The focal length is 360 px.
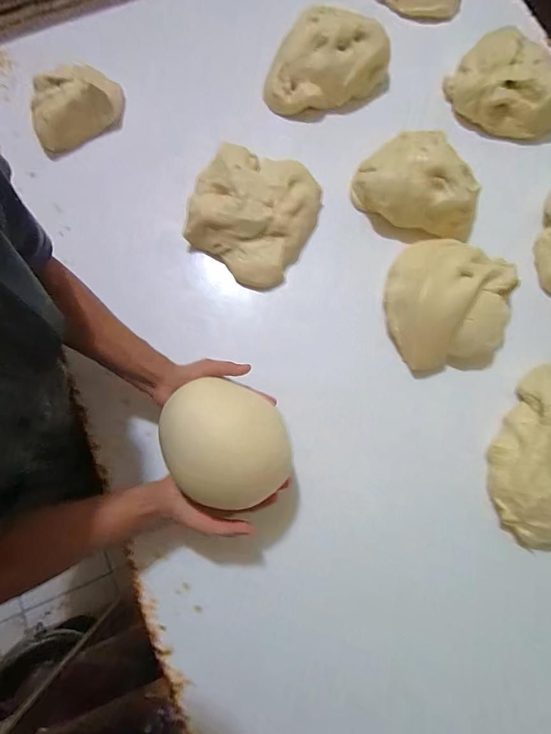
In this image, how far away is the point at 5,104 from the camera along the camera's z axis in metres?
0.632

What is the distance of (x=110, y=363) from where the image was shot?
1.454ft

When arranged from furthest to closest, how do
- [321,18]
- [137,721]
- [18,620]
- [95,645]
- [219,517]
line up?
[18,620], [95,645], [321,18], [137,721], [219,517]

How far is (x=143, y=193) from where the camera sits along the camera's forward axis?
0.659 meters

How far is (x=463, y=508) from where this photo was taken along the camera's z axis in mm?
667

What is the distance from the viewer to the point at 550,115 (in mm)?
580

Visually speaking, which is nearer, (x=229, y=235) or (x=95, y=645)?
(x=229, y=235)

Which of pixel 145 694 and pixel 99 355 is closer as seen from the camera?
pixel 99 355

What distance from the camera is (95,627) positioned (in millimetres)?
923

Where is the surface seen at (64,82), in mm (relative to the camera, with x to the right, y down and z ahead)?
(-327, -442, 560)

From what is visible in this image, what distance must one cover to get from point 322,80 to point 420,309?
41.8cm

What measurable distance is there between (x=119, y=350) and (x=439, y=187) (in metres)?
0.503

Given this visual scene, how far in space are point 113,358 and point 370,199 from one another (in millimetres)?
446

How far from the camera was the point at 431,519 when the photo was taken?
2.260 feet

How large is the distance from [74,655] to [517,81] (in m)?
1.431

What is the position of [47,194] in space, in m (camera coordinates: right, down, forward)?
(-0.370, -0.281, 0.584)

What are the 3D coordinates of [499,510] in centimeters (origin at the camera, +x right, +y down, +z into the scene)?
(30.5, 19.5, 49.0)

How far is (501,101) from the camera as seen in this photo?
1.913 ft

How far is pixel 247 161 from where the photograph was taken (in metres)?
0.539

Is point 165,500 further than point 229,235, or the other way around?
point 229,235

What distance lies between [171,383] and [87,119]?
474 mm

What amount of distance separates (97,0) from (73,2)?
4.3 cm

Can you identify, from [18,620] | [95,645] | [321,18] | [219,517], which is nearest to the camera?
[219,517]
